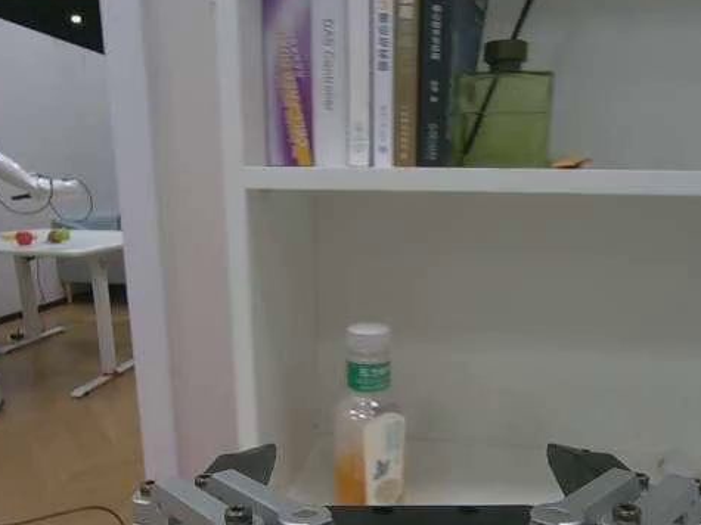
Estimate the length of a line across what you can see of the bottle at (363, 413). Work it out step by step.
Physical size ~ 5.9 cm
Edges: (335, 413), (399, 413)
Size in the image = 399 - 335 = 64 px
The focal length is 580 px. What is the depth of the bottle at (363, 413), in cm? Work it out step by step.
Depth = focal length * physical size / size in the image = 580 * 5.9 / 64 = 53.5 cm
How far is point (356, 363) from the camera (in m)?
0.53
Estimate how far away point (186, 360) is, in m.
0.80
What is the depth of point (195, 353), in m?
0.80
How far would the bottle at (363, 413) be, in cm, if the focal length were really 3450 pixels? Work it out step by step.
Depth = focal length * physical size / size in the image = 3450 * 5.9 / 64 = 318.0 cm
